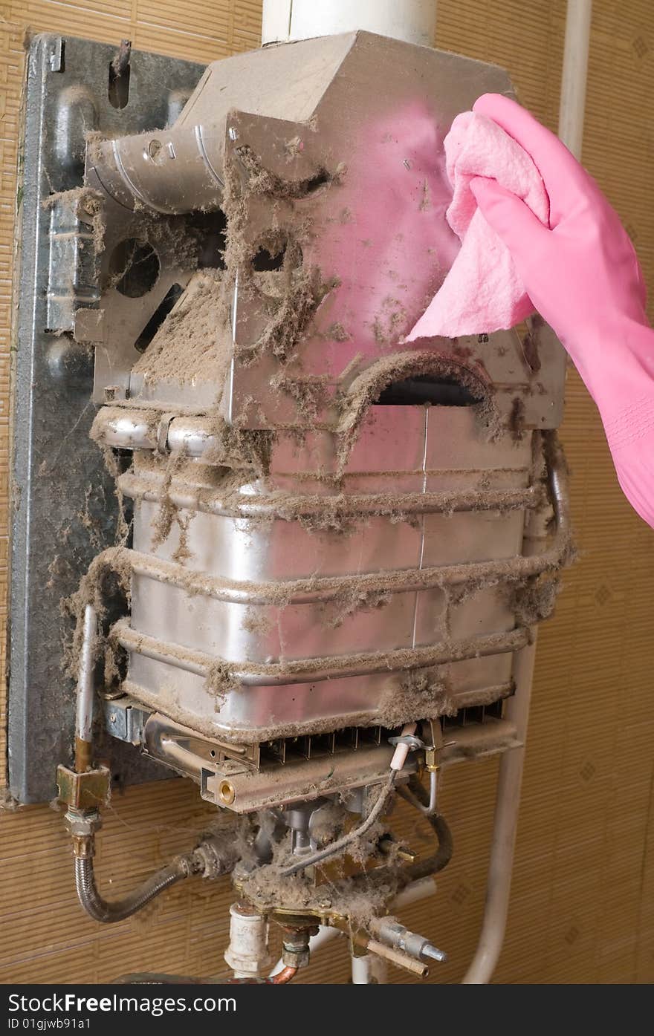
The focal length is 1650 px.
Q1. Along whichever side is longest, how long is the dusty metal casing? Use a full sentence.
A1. The object referred to as the dusty metal casing is roughly 54.3 centimeters long.

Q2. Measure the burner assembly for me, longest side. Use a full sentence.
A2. The actual length of the burner assembly is close to 60.7 centimeters.

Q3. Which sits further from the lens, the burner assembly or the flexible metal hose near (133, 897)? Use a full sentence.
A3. Comparing the burner assembly and the flexible metal hose near (133, 897), the more distant object is the flexible metal hose.

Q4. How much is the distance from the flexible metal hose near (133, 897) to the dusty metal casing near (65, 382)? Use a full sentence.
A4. The distance of the flexible metal hose near (133, 897) from the dusty metal casing near (65, 382) is about 38.7 centimeters.

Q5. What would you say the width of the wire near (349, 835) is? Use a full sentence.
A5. Edge to edge, the wire near (349, 835) spans 0.6 centimeters.

